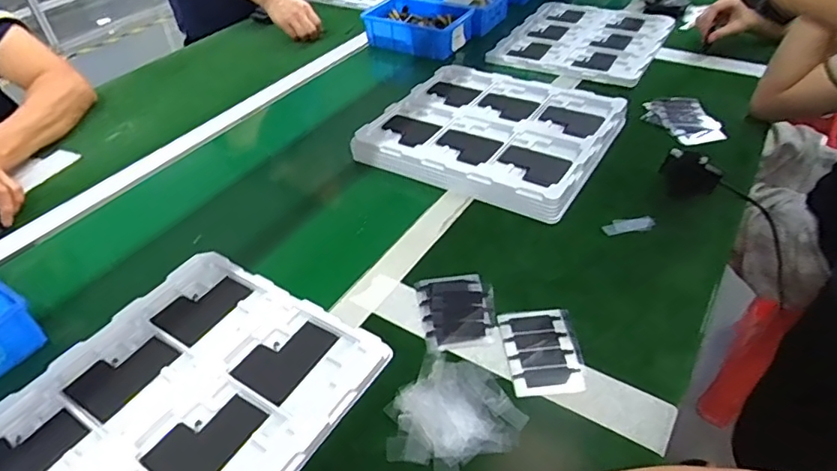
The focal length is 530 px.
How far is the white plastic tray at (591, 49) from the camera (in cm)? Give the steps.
Edge pixels: (485, 60), (675, 20)
True span: about 38.2 cm
Apparent span = sqrt((675 - 485)^2 + (60 - 20)^2) = 194 px
Distance from the camera = focal length * true span / apparent span = 530 * 38.2 / 194 = 104.4 cm
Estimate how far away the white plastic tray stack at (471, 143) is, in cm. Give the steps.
Edge pixels: (351, 151), (625, 99)
True span: about 41.7 cm
Apparent span = sqrt((625 - 351)^2 + (151 - 99)^2) = 279 px
Distance from the camera = focal length * true span / apparent span = 530 * 41.7 / 279 = 79.2 cm
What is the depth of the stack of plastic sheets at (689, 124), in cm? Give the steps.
Edge pixels: (652, 99), (718, 141)
True span: about 12.1 cm
Apparent span = sqrt((718 - 652)^2 + (141 - 99)^2) = 78 px
Distance from the camera = focal length * true span / apparent span = 530 * 12.1 / 78 = 82.2 cm
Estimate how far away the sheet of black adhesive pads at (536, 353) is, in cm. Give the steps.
Edge pixels: (535, 310), (549, 395)
True span: about 8.5 cm
Apparent span = sqrt((549 - 535)^2 + (395 - 310)^2) = 86 px
Distance from the camera = focal length * true span / apparent span = 530 * 8.5 / 86 = 52.4 cm
